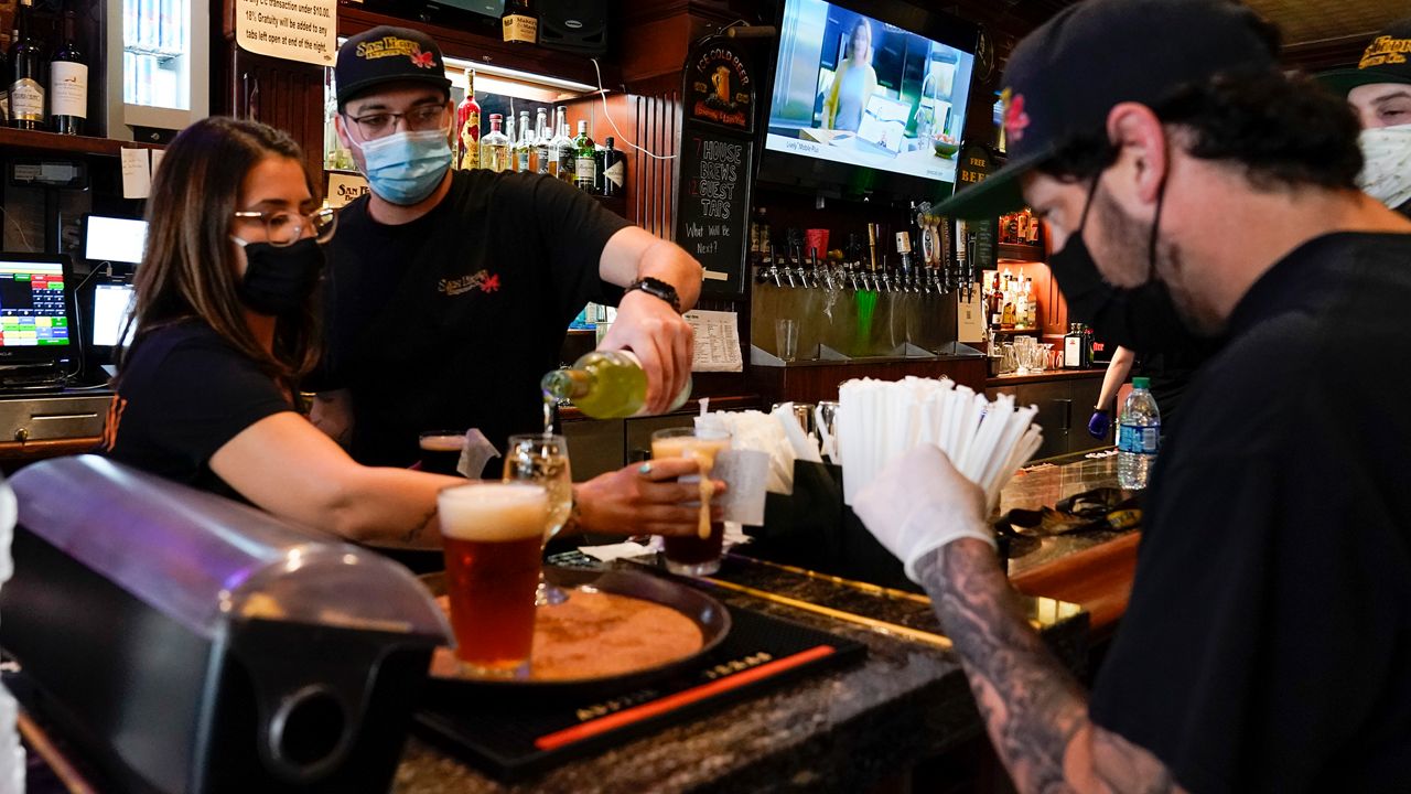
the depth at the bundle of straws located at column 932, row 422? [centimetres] Approx. 147.7 centimeters.
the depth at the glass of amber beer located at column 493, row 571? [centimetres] Approx. 114.2 centimeters.
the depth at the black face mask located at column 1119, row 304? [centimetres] Approx. 118.3 centimeters.
